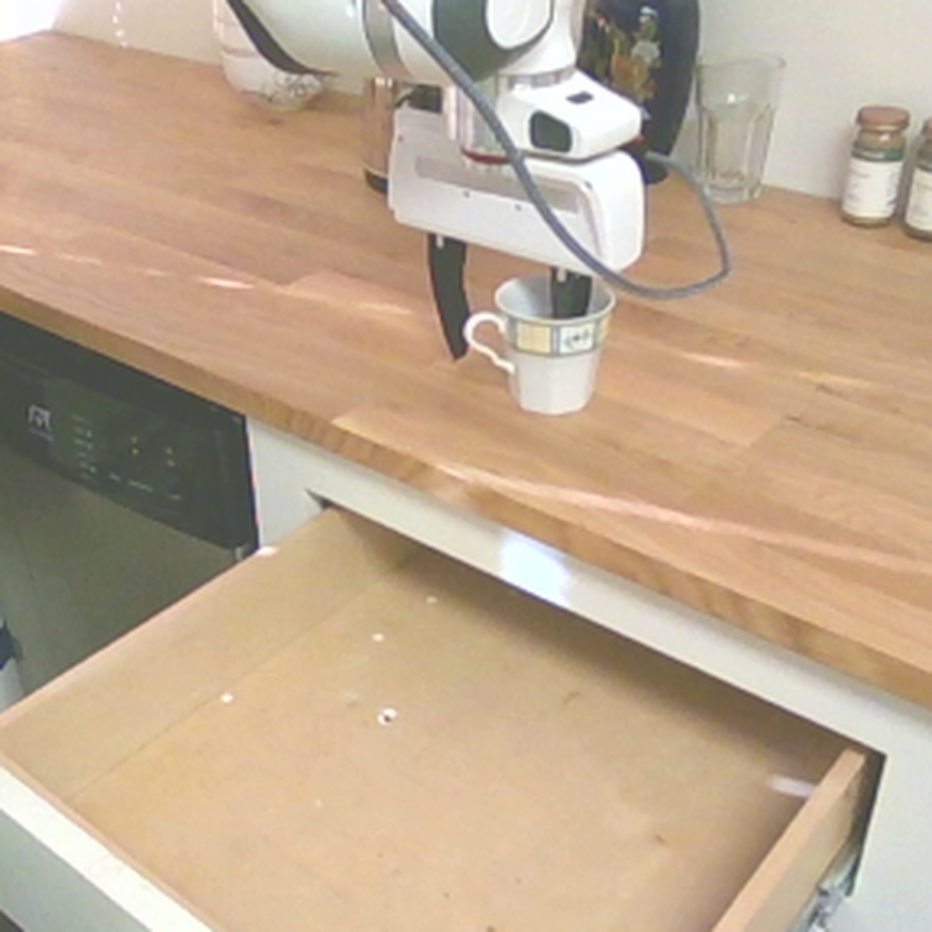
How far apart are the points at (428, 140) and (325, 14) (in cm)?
16.5
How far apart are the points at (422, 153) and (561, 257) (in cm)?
13.0
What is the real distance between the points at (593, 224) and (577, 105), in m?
0.074
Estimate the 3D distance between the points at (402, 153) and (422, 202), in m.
0.036
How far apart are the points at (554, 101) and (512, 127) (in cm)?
3.0
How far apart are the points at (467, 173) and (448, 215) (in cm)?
3.6
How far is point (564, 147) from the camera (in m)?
0.778
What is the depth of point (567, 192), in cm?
81.2
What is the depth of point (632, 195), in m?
0.801
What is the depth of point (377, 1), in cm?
69.8
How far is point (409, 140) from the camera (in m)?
0.883
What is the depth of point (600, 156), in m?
0.791
